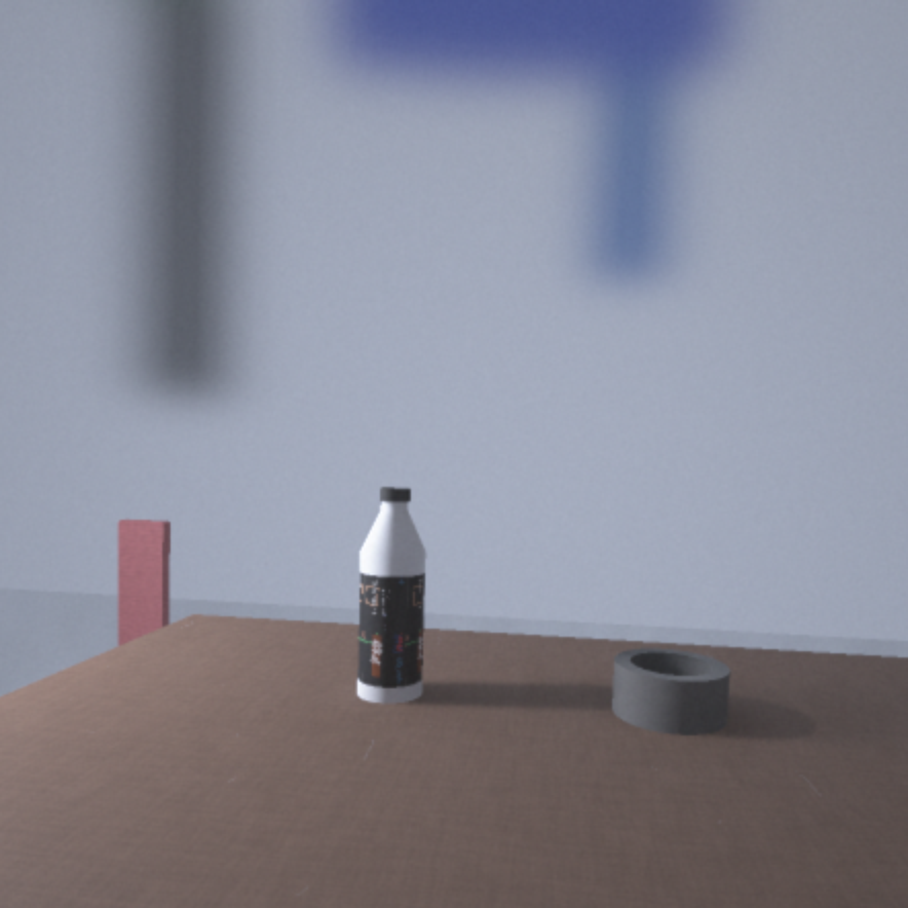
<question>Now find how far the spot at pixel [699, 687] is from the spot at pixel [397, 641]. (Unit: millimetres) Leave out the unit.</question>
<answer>277</answer>
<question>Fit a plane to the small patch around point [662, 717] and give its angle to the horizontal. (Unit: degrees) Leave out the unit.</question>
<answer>90</answer>
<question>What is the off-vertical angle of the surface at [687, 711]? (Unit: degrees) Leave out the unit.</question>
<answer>0</answer>
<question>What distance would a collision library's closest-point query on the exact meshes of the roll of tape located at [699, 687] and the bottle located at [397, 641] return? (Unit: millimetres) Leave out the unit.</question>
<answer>187</answer>
